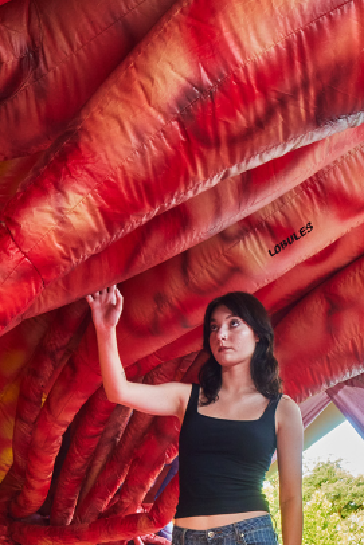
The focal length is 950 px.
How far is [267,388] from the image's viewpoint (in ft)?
7.23

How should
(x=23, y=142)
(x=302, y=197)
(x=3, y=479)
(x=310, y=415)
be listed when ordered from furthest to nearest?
1. (x=310, y=415)
2. (x=3, y=479)
3. (x=302, y=197)
4. (x=23, y=142)

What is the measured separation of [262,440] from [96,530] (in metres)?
1.82

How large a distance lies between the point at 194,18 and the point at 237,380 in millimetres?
834

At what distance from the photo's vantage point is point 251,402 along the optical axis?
2.20 m

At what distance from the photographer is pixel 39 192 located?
6.71 feet

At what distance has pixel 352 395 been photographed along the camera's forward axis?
178 inches

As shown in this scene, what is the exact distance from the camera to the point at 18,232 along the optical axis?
2.04 m

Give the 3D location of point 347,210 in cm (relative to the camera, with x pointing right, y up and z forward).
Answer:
(51, 20, 301)

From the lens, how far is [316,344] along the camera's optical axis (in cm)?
356

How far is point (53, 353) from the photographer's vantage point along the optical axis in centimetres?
351

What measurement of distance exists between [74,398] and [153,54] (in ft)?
5.25

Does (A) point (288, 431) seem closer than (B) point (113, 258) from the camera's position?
Yes

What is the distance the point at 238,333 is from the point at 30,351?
6.02 feet

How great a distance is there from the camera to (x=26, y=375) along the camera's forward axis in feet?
12.1

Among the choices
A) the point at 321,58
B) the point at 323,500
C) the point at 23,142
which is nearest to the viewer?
the point at 321,58

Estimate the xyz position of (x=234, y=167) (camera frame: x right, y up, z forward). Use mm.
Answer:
(114, 233, 2104)

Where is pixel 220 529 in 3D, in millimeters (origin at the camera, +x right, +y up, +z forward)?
(83, -562, 2093)

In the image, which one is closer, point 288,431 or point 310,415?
point 288,431

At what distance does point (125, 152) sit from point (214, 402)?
63cm

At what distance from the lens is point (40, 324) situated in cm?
382

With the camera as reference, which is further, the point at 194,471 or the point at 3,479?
the point at 3,479

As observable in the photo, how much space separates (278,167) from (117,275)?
559 mm
